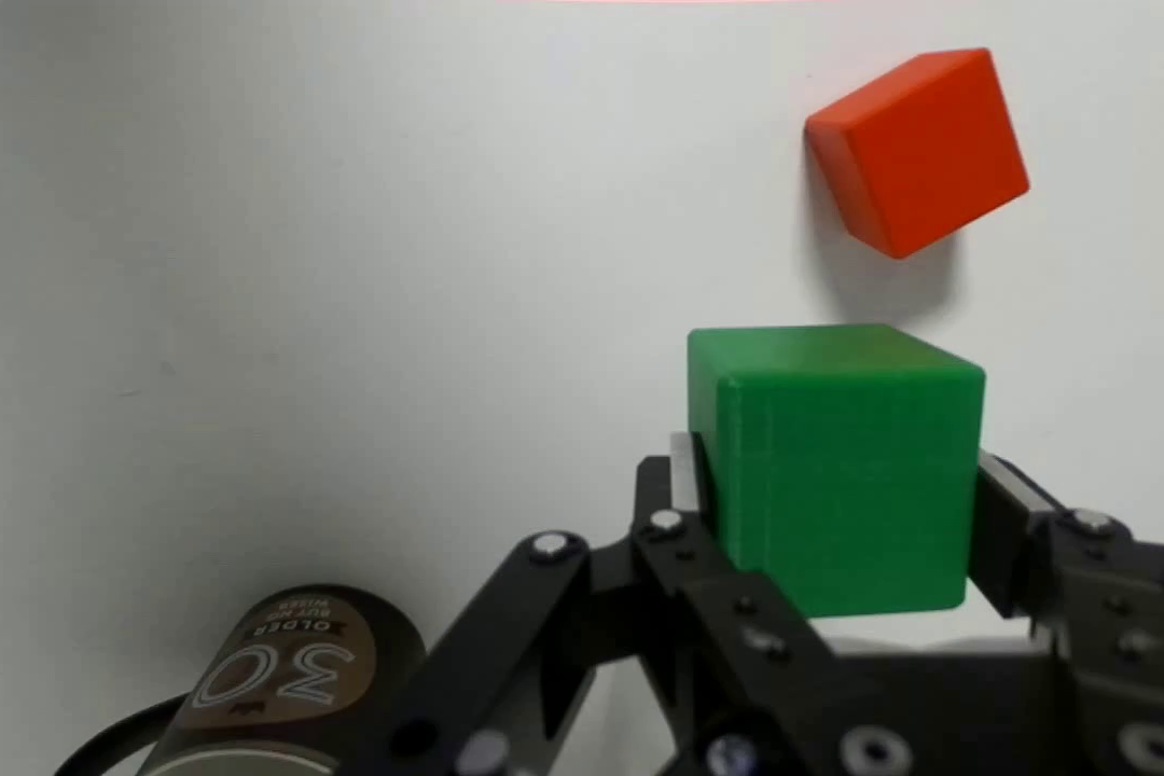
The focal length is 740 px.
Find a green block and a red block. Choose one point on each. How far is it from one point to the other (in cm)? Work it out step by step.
Green block: at (846, 484), depth ≈ 14.3 cm
Red block: at (933, 150), depth ≈ 23.6 cm
Gap in the image plane ≈ 10.7 cm
Depth gap = 23.6 − 14.3 = 9.3 cm
Total distance = √(gap in the image plane² + depth gap²) = √(10.7² + 9.3²) = 14.2 cm
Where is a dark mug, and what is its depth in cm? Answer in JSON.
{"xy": [280, 679], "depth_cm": 27.3}
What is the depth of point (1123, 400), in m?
0.340
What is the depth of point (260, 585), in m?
0.325
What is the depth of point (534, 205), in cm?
27.7
